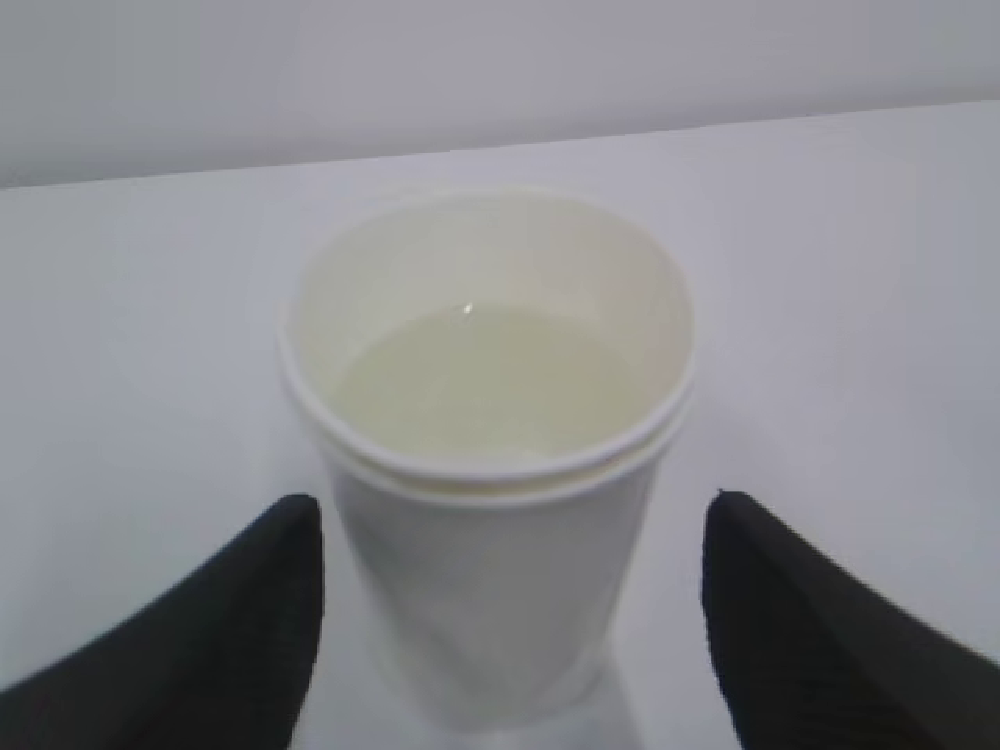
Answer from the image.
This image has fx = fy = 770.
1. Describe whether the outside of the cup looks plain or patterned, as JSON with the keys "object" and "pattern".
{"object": "cup", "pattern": "plain"}
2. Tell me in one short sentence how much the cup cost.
I can't tell the cup's price from a photo.
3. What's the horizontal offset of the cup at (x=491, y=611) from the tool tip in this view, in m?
left by 0.004
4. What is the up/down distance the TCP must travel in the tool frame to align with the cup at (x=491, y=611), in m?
down by 0.040
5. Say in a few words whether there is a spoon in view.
No, there's no spoon.
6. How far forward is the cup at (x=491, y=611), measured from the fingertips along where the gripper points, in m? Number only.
0.035
